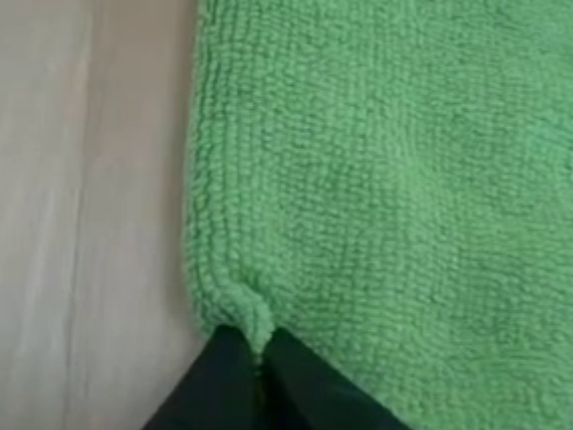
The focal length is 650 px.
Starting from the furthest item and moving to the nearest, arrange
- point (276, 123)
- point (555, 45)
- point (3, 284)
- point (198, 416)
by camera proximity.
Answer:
point (555, 45) > point (276, 123) > point (3, 284) > point (198, 416)

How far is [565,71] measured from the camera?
0.527 feet

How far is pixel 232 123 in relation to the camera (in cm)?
12.4

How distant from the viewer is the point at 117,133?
0.384 ft

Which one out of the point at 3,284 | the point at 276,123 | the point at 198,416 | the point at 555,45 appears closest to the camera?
the point at 198,416

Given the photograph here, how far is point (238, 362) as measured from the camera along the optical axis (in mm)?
89

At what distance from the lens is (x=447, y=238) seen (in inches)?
5.18

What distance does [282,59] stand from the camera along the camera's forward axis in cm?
13.3

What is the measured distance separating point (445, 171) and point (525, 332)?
3.5 centimetres

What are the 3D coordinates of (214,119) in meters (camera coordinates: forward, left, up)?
(0.123, 0.014, 0.018)

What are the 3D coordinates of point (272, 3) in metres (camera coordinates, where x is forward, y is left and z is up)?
(0.137, 0.004, 0.043)

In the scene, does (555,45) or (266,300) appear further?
(555,45)

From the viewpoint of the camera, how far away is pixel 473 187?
14.0 centimetres

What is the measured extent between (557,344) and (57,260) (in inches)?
3.74

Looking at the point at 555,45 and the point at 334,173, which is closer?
the point at 334,173

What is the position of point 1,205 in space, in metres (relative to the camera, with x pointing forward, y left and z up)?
(0.105, 0.048, 0.002)

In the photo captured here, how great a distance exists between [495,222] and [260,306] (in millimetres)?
55

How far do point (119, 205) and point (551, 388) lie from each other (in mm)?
87

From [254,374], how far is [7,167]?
0.056 meters

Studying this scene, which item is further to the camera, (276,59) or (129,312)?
(276,59)

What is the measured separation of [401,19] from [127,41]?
6.0 cm

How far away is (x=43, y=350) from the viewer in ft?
0.323

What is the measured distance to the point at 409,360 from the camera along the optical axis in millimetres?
118
